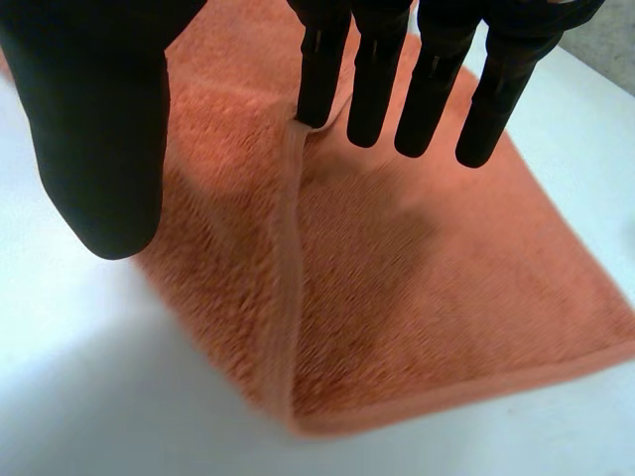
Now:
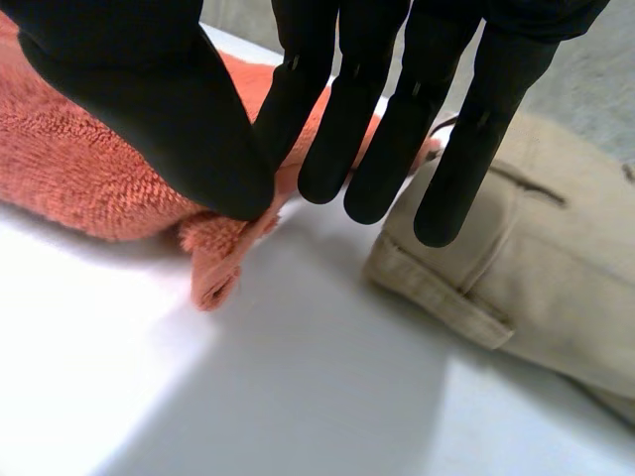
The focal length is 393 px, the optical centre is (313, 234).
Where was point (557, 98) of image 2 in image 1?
out of view
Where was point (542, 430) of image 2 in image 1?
out of view
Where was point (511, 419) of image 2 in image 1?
out of view
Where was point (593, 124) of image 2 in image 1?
out of view
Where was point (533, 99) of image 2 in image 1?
out of view
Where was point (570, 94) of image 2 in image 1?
out of view
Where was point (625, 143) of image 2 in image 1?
out of view
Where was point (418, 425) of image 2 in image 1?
out of view
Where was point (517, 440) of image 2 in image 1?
out of view
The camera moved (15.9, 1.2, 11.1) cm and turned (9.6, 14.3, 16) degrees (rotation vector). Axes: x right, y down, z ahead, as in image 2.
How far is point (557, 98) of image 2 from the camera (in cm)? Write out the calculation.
In image 1: out of view, so can't triangulate
Depth by eye ~ 47.0 cm
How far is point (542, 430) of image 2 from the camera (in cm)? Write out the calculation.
In image 1: out of view, so can't triangulate
Depth by eye ~ 16.8 cm
